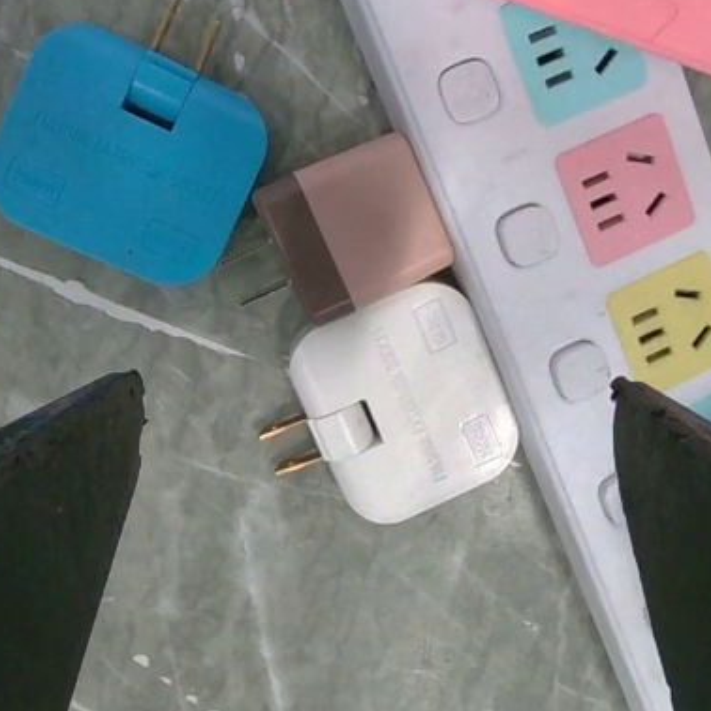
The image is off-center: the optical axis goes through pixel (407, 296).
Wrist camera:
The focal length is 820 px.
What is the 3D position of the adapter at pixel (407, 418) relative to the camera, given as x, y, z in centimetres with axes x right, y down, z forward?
(0.0, 3.6, 23.8)

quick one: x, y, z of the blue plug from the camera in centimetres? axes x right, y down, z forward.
(-7.5, -3.6, 21.5)

